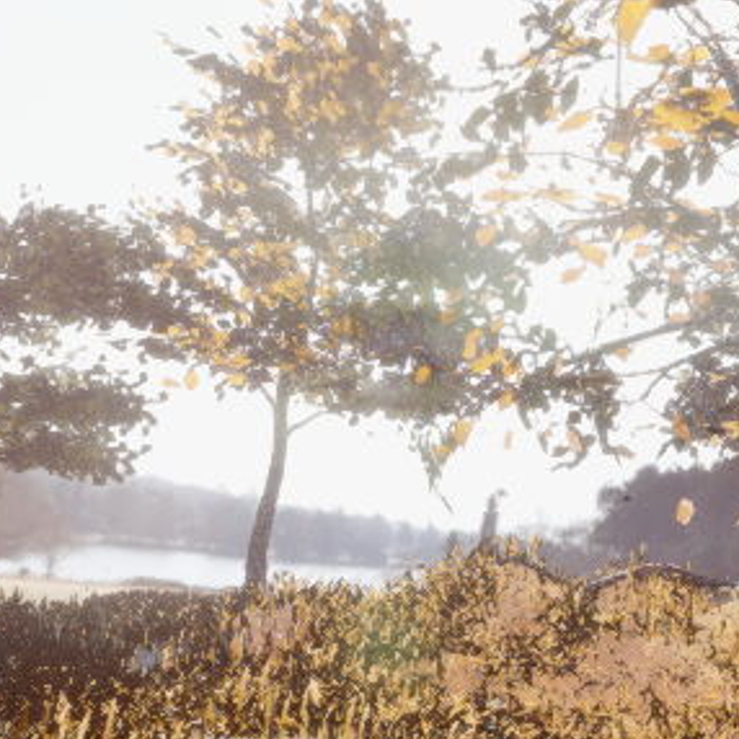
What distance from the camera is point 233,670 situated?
2134 centimetres

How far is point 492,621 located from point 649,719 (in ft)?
18.0

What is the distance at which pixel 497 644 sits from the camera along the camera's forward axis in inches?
881

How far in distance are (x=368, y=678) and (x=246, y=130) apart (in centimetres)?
3101

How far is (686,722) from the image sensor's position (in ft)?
59.0

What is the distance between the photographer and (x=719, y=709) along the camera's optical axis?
18041 millimetres

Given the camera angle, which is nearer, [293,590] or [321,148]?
[293,590]

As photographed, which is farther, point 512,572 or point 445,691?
point 512,572

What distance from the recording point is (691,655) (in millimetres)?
20173

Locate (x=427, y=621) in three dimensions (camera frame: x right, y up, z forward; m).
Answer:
(1.73, -7.11, 23.21)

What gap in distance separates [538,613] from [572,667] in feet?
6.93

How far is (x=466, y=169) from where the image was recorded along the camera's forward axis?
1847 centimetres

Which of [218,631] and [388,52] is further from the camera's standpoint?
[388,52]

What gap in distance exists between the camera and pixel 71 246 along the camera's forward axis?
39.3m

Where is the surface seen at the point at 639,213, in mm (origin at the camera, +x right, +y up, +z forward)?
(7514, 4289, 22336)

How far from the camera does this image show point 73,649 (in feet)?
77.0

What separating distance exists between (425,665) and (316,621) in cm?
333

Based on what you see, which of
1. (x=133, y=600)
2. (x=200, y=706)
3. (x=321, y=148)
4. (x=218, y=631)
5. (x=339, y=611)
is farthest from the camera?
(x=321, y=148)

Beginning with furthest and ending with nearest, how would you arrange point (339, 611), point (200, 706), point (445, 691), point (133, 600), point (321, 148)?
1. point (321, 148)
2. point (133, 600)
3. point (339, 611)
4. point (445, 691)
5. point (200, 706)

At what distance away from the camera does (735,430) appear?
54.6m

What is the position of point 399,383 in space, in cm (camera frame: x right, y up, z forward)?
(189, -86, 4751)

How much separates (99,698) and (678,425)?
12.7 metres

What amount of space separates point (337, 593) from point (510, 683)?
23.8ft
